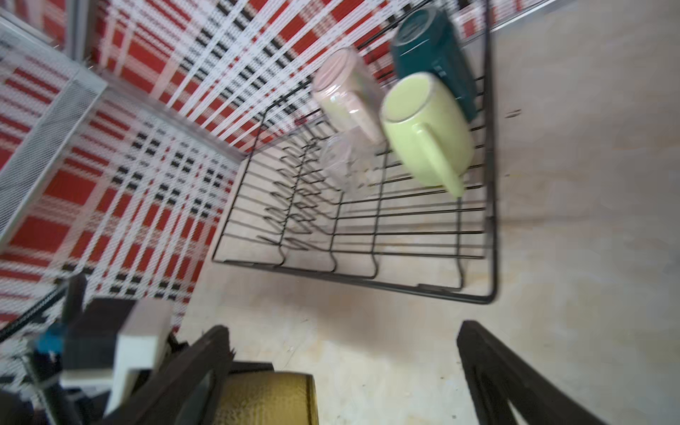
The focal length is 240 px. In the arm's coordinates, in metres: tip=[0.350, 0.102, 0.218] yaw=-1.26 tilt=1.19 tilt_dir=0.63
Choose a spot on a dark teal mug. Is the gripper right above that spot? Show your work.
Dark teal mug: at (423, 46)
Going straight down, the gripper lands at: (475, 366)
Error right in the picture ≈ 0.064 m, ignoring height (the point only appears left of the landing spot because of the viewpoint)
Error up in the picture ≈ 0.257 m
Picture right, in the arm's axes = (cos(yaw), sin(yaw)) = (cos(-1.26), sin(-1.26)) = (0.306, -0.952)
Picture up, in the arm's axes = (-sin(yaw), cos(yaw)) = (0.952, 0.306)
Move = error right * picture right + error up * picture up = 0.064 * (0.306, -0.952) + 0.257 * (0.952, 0.306) = (0.264, 0.018) m
New position = tip + move = (0.350, 0.102) + (0.264, 0.018) = (0.614, 0.120) m
Length of the move = sqrt(0.264^2 + 0.018^2) = 0.265 m
Lined up (within 0.02 m)? 0.265 >= 0.02, so no
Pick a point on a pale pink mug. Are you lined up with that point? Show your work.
Pale pink mug: at (348, 93)
Going straight down, the gripper lands at: (475, 366)
Error right in the picture ≈ -0.034 m
Error up in the picture ≈ 0.274 m
Picture right, in the arm's axes = (cos(yaw), sin(yaw)) = (cos(-1.26), sin(-1.26)) = (0.306, -0.952)
Picture up, in the arm's axes = (-sin(yaw), cos(yaw)) = (0.952, 0.306)
Move = error right * picture right + error up * picture up = -0.034 * (0.306, -0.952) + 0.274 * (0.952, 0.306) = (0.250, 0.116) m
New position = tip + move = (0.350, 0.102) + (0.250, 0.116) = (0.600, 0.218) m
Length of the move = sqrt(0.250^2 + 0.116^2) = 0.276 m
Lined up (within 0.02 m)? 0.276 >= 0.02, so no
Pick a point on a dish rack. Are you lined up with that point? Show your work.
Dish rack: at (407, 239)
Going straight down, the gripper lands at: (475, 366)
Error right in the picture ≈ -0.043 m
Error up in the picture ≈ 0.138 m
Picture right, in the arm's axes = (cos(yaw), sin(yaw)) = (cos(-1.26), sin(-1.26)) = (0.306, -0.952)
Picture up, in the arm's axes = (-sin(yaw), cos(yaw)) = (0.952, 0.306)
Move = error right * picture right + error up * picture up = -0.043 * (0.306, -0.952) + 0.138 * (0.952, 0.306) = (0.118, 0.083) m
New position = tip + move = (0.350, 0.102) + (0.118, 0.083) = (0.468, 0.185) m
Length of the move = sqrt(0.118^2 + 0.083^2) = 0.144 m
Lined up (within 0.02 m)? 0.144 >= 0.02, so no
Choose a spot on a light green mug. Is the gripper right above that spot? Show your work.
Light green mug: at (423, 121)
Going straight down, the gripper lands at: (475, 366)
Error right in the picture ≈ 0.040 m, ignoring height (the point only appears left of the landing spot because of the viewpoint)
Error up in the picture ≈ 0.175 m
Picture right, in the arm's axes = (cos(yaw), sin(yaw)) = (cos(-1.26), sin(-1.26)) = (0.306, -0.952)
Picture up, in the arm's axes = (-sin(yaw), cos(yaw)) = (0.952, 0.306)
Move = error right * picture right + error up * picture up = 0.040 * (0.306, -0.952) + 0.175 * (0.952, 0.306) = (0.179, 0.015) m
New position = tip + move = (0.350, 0.102) + (0.179, 0.015) = (0.529, 0.117) m
Length of the move = sqrt(0.179^2 + 0.015^2) = 0.180 m
Lined up (within 0.02 m)? 0.180 >= 0.02, so no
